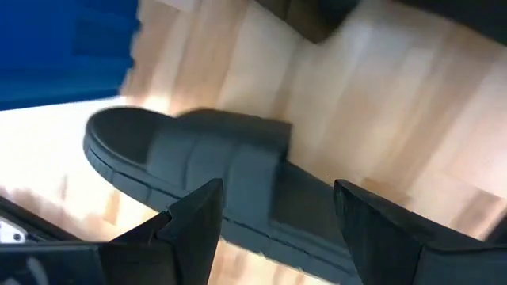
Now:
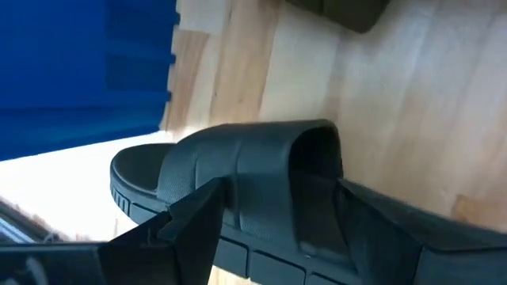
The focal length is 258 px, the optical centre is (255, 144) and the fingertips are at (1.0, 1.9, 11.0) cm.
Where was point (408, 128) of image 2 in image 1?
[339, 122]
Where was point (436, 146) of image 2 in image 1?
[356, 140]
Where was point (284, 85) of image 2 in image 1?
[245, 73]
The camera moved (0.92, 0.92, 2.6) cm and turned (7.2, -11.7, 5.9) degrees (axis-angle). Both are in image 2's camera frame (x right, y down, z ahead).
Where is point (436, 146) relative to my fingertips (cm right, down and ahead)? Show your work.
In image 1: (356, 140)
Lens distortion: small
Without the rotation = (356, 140) rotated by (-7.2, 11.7, -5.9) degrees = (424, 159)
Parallax in y = 159 - 146 = 13 px
Pixels from centre = 159 - 144 = 15 px
Depth = (focal length * move down - pixels from centre * move ahead) / parallax = (258 * 0.92 - 15 * 2.6) / 13 = (237.36 - 39) / 13 = 198.36 / 13 = 15.3 cm
Right of the camera = (x - centre x) * depth / focal length = (436 - 255) * 15.3 / 258 = 10.7 cm
Down from the camera = (y - centre y) * depth / focal length = (146 - 144) * 15.3 / 258 = 0.1 cm
Offset = (right, down, depth) - fingertips = (10.7, 0.1, 15.3) - (1.0, 1.9, 11.0) = (9.7, -1.8, 4.3) cm
Would the fingertips close on that exact spot? no
